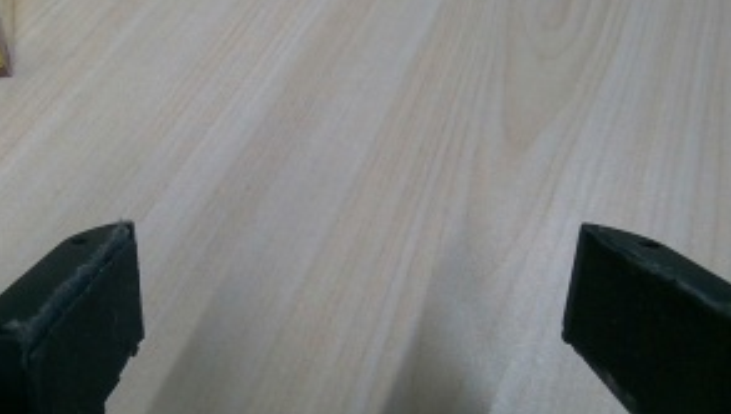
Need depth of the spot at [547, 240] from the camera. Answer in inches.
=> roughly 5.7 inches
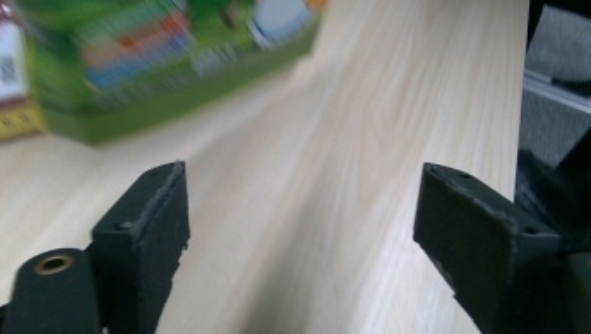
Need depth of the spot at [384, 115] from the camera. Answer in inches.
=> roughly 8.1 inches
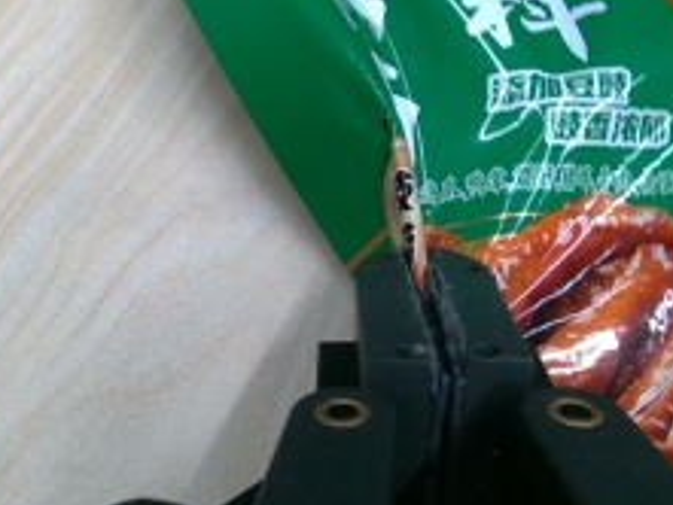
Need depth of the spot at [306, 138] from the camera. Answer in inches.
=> roughly 4.1 inches
